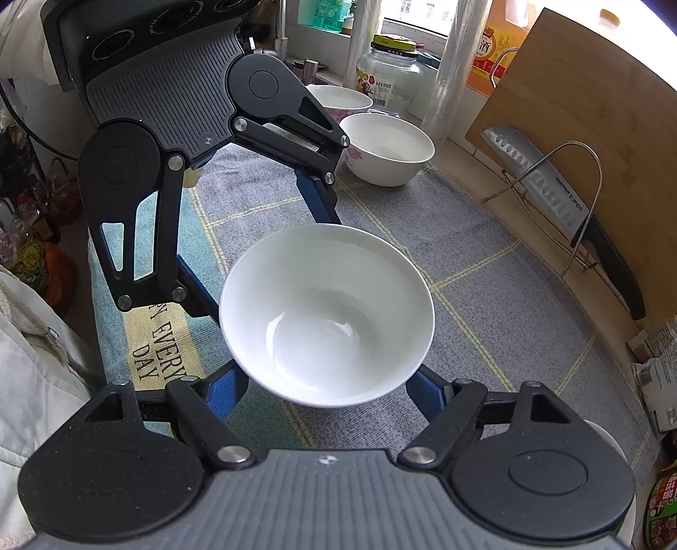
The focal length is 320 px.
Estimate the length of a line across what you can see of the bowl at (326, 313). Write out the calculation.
True span ≈ 9.8 cm
Edge pixels: (220, 315), (434, 315)
Span in pixels = 434 - 220 = 214 px
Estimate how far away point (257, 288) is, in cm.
16.3
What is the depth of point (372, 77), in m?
0.428
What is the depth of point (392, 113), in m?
0.479
